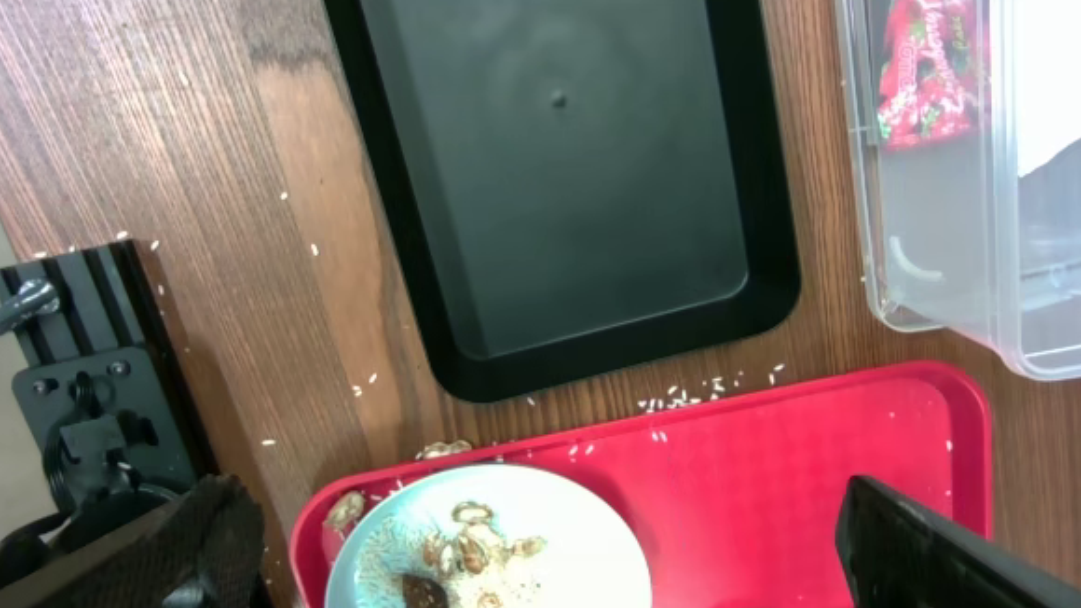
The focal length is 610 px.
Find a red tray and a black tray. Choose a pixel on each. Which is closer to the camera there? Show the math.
Red tray: pixel (720, 472), depth ~ 36.1 cm
Black tray: pixel (558, 77), depth ~ 30.8 cm
Comparison: 30.8 < 36.1
Closer: black tray
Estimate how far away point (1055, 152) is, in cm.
31.4
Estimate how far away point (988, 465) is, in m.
0.36
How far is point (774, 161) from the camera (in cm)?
32.3
